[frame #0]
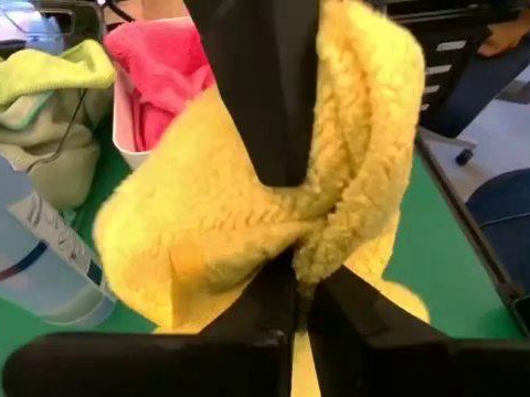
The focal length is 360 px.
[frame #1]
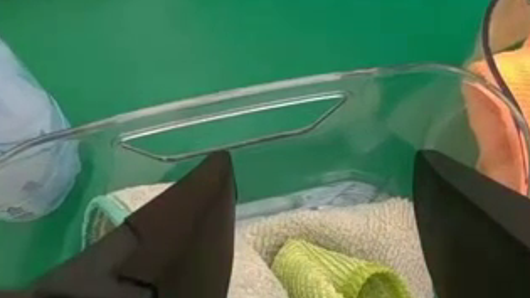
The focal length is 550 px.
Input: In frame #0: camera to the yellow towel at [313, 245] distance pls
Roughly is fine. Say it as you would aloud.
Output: three inches
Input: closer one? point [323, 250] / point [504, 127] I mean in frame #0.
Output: point [323, 250]
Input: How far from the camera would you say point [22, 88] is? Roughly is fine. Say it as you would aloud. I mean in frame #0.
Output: twelve inches
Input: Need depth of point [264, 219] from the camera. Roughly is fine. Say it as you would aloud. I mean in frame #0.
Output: three inches
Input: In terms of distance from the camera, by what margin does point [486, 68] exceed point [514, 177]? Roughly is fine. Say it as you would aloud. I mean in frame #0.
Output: fourteen inches
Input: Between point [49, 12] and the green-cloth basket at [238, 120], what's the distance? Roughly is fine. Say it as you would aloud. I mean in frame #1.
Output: five inches
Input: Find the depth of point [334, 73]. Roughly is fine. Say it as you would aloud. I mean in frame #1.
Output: eleven inches
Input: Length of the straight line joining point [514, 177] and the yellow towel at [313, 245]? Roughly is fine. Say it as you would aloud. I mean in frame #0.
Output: twenty-four inches
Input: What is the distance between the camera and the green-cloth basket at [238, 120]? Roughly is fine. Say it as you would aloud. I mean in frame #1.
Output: eleven inches
